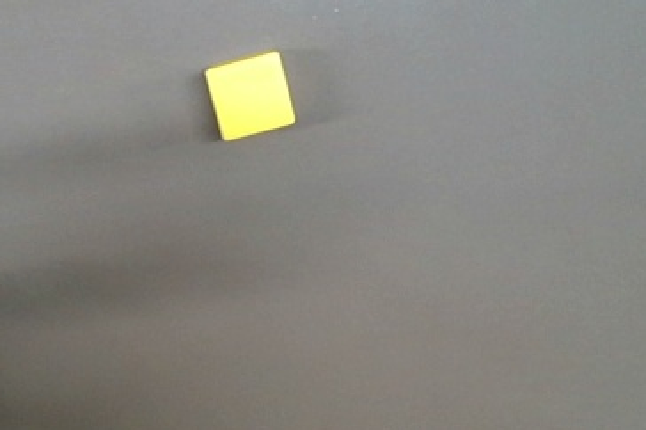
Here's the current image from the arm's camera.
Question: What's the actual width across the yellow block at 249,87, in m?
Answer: 0.051 meters

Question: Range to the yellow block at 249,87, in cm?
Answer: 45.5 centimeters

